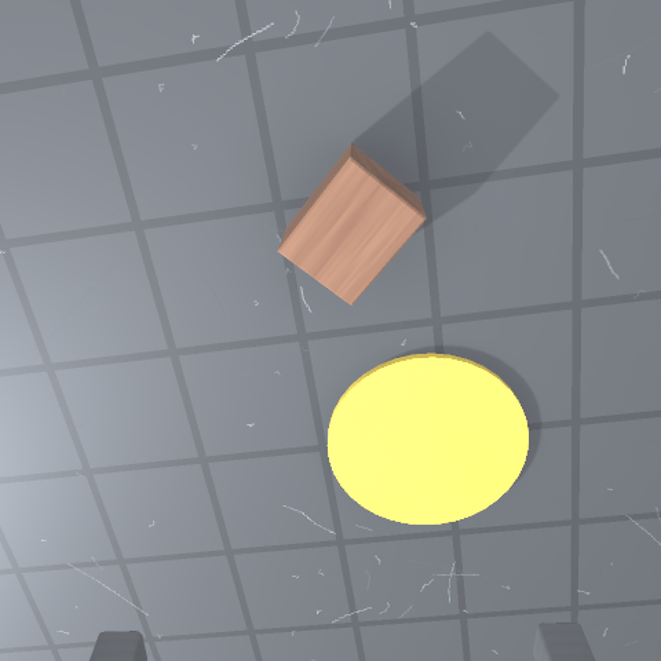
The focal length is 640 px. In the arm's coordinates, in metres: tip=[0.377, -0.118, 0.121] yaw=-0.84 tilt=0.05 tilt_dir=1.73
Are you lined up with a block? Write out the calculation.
Block: at (351, 225)
Spot straight below the gripper: (350, 303)
Offset right in the picture ≈ 0.001 m
Offset up in the picture ≈ 0.042 m
Picture right, in the arm's axes = (cos(yaw), sin(yaw)) = (cos(-0.84), sin(-0.84)) = (0.667, -0.745)
Picture up, in the arm's axes = (-sin(yaw), cos(yaw)) = (0.745, 0.667)
Move = offset right × picture right + offset up × picture up = 0.001 × (0.667, -0.745) + 0.042 × (0.745, 0.667) = (0.032, 0.027) m
New position = tip + move = (0.377, -0.118) + (0.032, 0.027) = (0.409, -0.091) m
Distance to move = √(0.032² + 0.027²) = 0.042 m
Lined up (within 0.02 m)? 0.042 ≥ 0.02, so no
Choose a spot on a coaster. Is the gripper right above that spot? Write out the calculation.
Coaster: at (427, 438)
Spot straight below the gripper: (350, 303)
Offset right in the picture ≈ 0.035 m
Offset up in the picture ≈ -0.065 m
Picture right, in the arm's axes = (cos(yaw), sin(yaw)) = (cos(-0.84), sin(-0.84)) = (0.667, -0.745)
Picture up, in the arm's axes = (-sin(yaw), cos(yaw)) = (0.745, 0.667)
Move = offset right × picture right + offset up × picture up = 0.035 × (0.667, -0.745) + (-0.065) × (0.745, 0.667) = (-0.025, -0.069) m
New position = tip + move = (0.377, -0.118) + (-0.025, -0.069) = (0.352, -0.187) m
Distance to move = √((-0.025)² + (-0.069)²) = 0.073 m
Lined up (within 0.02 m)? 0.073 ≥ 0.02, so no
